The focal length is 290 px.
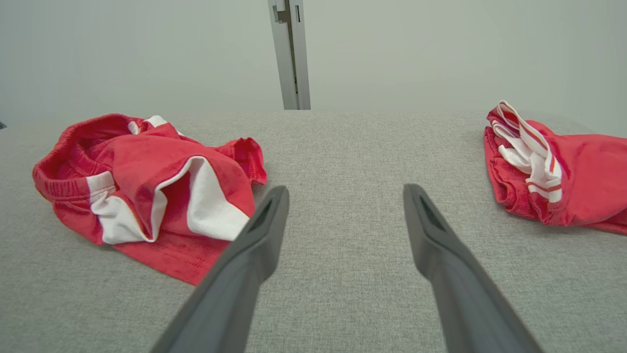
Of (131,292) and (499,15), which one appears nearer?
(131,292)

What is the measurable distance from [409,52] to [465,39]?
5.20 inches

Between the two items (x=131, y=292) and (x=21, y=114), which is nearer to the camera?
(x=131, y=292)

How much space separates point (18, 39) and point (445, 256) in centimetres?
119.3

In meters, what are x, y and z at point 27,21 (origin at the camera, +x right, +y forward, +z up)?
(-0.766, 0.771, 0.413)

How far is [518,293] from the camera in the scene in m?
0.187

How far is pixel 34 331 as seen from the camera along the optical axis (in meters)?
0.202

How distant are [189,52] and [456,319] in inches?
33.79

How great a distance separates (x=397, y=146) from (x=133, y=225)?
278mm

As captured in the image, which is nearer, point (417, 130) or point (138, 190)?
point (138, 190)

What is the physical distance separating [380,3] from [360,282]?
0.646 m

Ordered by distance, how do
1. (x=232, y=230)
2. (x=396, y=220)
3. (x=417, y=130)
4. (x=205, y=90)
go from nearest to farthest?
1. (x=232, y=230)
2. (x=396, y=220)
3. (x=417, y=130)
4. (x=205, y=90)

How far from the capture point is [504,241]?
22.2cm

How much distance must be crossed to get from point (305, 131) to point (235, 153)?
13.0 centimetres

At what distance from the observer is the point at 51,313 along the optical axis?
21.1 cm

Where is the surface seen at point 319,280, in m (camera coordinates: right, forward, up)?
(0.005, 0.209, -0.075)

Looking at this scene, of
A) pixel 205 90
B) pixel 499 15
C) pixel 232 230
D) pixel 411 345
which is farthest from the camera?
pixel 205 90

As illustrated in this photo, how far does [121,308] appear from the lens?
20.9cm

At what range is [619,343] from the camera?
6.18 inches

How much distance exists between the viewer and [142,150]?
261mm

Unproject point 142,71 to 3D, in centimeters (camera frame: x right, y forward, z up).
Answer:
(-46.8, 81.1, 28.8)

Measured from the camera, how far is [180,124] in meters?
0.444

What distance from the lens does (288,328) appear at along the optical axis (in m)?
0.187
